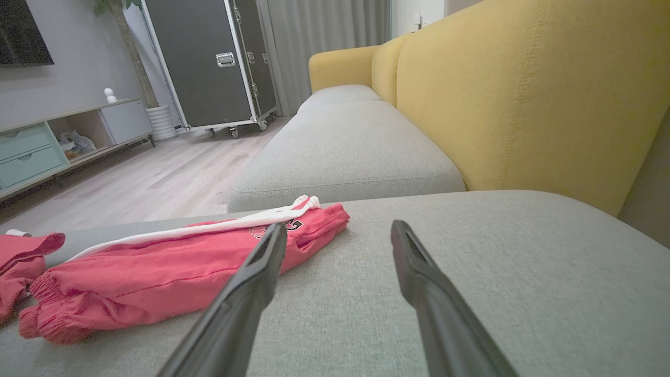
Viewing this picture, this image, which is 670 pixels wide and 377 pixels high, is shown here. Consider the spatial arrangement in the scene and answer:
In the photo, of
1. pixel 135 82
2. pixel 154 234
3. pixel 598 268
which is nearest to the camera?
pixel 598 268

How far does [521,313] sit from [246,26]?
2962 millimetres

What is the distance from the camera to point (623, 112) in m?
0.415

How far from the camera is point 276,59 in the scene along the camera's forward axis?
3133mm

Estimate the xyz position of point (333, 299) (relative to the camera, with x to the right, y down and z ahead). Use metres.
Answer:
(-0.001, 0.078, 0.225)

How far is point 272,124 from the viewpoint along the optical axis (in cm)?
295.5

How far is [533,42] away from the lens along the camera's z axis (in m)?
0.399

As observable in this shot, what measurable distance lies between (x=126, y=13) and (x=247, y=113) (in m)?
1.828

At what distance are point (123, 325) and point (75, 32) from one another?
3.349 metres

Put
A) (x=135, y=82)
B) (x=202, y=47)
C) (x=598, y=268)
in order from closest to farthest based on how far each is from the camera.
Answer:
1. (x=598, y=268)
2. (x=202, y=47)
3. (x=135, y=82)

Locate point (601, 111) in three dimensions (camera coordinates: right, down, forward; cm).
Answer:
(45.2, -16.7, 41.6)

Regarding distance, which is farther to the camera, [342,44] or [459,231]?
[342,44]

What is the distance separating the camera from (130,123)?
2311 mm

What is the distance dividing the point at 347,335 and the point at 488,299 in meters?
0.121

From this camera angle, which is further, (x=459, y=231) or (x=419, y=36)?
(x=419, y=36)

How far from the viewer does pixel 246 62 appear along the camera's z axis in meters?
2.285

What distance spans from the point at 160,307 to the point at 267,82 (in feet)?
10.121

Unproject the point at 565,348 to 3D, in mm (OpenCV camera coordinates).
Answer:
(161, 97, 172)

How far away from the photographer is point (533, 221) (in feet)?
1.032

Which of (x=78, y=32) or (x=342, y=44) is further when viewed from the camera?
(x=342, y=44)

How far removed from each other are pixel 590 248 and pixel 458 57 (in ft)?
1.792

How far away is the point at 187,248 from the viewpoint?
0.806 feet

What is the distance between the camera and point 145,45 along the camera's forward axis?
9.372ft
